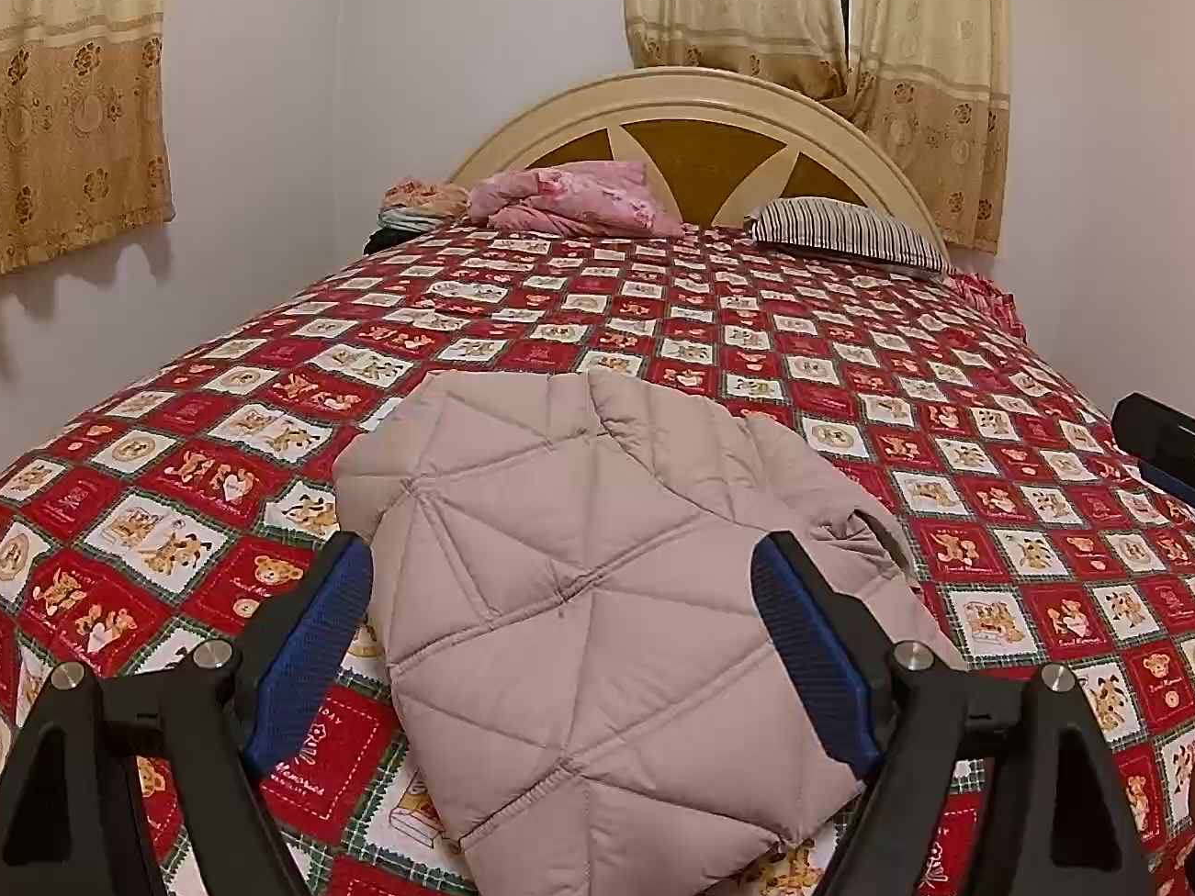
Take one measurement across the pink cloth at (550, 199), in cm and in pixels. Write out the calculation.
Real size ≈ 55.4 cm
Edge pixels: (470, 199), (658, 199)
Size in the image = 658 - 470 = 188 px
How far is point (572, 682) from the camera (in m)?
0.199
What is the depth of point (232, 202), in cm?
164.1
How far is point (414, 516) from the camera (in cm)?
26.8
